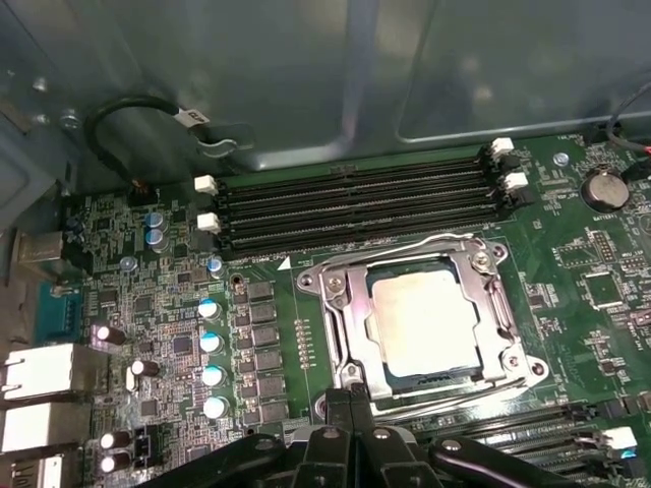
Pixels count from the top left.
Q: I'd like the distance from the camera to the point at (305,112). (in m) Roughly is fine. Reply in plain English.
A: Looking through the camera, the point at (305,112) is about 0.18 m away.
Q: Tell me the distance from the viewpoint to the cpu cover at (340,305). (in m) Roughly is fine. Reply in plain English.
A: By my estimate, the cpu cover at (340,305) is 0.18 m from the camera.
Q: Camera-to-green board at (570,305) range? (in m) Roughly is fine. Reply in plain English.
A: The range from the camera to the green board at (570,305) is 0.19 m.
